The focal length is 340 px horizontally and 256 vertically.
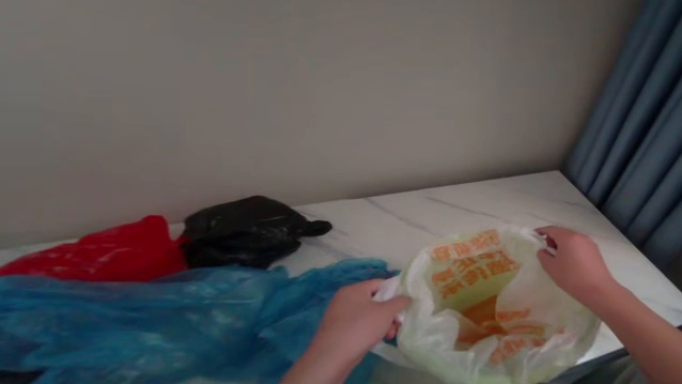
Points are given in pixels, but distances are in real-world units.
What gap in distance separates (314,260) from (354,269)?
0.325 ft

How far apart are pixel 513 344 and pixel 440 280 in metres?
0.184

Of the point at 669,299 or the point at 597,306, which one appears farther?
the point at 669,299

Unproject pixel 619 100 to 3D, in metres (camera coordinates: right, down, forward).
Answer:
(0.540, -0.259, 0.539)

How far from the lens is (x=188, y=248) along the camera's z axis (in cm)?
73.3

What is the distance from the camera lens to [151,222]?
2.728ft

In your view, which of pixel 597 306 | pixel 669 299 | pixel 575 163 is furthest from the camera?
pixel 575 163

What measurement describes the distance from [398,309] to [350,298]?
0.054 m

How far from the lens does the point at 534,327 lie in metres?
0.386

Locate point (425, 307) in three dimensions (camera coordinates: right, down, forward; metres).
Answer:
(0.092, 0.181, 0.400)

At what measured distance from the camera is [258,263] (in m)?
0.724

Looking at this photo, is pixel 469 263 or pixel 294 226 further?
pixel 294 226

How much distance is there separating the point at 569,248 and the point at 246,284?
492mm

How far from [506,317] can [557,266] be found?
137 millimetres

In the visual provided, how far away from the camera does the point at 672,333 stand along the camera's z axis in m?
0.233

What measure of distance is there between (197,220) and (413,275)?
1.479ft

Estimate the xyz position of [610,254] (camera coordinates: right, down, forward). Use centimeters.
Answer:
(56.4, 19.0, 59.0)

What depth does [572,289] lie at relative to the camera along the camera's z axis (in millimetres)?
323

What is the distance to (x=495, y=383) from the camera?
31.4 centimetres

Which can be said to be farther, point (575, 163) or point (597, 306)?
point (575, 163)

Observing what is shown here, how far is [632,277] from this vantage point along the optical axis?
0.539 metres

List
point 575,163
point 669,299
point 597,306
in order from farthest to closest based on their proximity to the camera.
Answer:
point 575,163 > point 669,299 > point 597,306

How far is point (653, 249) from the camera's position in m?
0.561
